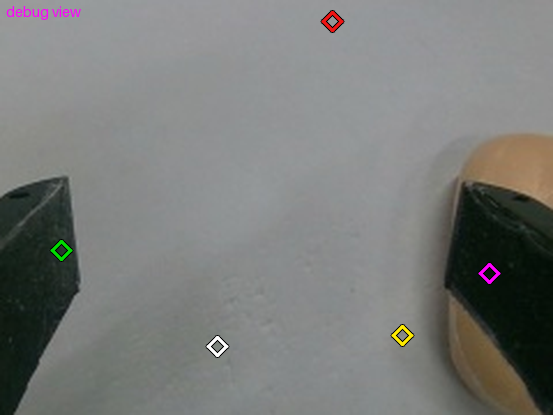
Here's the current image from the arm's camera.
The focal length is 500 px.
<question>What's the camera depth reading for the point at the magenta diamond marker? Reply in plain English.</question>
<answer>Roughly 9.5 centimeters from the viewpoint.</answer>
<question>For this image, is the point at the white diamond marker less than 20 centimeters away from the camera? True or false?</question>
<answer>True</answer>
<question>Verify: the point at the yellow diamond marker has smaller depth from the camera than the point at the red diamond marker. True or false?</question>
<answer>True</answer>
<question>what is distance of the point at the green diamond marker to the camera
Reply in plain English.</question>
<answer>9.4 centimeters from the camera.</answer>
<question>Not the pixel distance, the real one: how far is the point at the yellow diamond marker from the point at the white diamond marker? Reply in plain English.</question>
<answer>Roughly 5.5 centimeters in a straight line.</answer>
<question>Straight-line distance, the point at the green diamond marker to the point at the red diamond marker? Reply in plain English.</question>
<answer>About 15.7 centimeters.</answer>
